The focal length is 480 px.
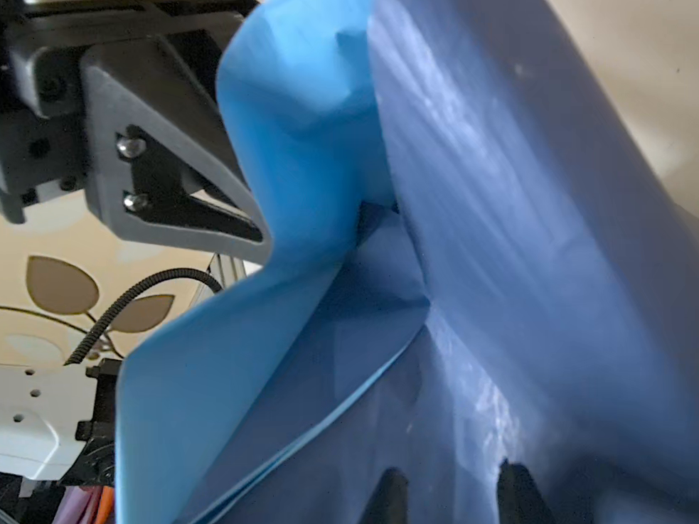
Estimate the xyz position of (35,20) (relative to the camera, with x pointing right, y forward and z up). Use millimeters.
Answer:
(-93, 164, 70)

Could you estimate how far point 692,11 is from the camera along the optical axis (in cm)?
21.4

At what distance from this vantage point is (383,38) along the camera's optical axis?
6.9cm

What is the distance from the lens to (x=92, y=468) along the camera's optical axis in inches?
17.18

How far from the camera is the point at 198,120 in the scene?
15.6 cm

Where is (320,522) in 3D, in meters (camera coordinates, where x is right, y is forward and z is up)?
(-0.005, 0.106, -0.050)

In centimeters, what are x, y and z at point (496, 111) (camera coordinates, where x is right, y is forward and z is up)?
(2.1, 6.3, 2.0)

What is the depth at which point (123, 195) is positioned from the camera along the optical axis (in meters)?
0.187

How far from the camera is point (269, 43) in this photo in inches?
3.93

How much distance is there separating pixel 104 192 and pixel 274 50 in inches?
4.60

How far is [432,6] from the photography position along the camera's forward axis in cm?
6.4

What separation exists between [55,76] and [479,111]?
14.8 centimetres

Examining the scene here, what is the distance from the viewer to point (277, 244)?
13.7 cm

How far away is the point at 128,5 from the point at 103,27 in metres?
0.014

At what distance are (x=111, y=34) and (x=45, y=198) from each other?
0.203 ft

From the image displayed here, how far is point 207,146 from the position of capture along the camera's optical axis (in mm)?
151
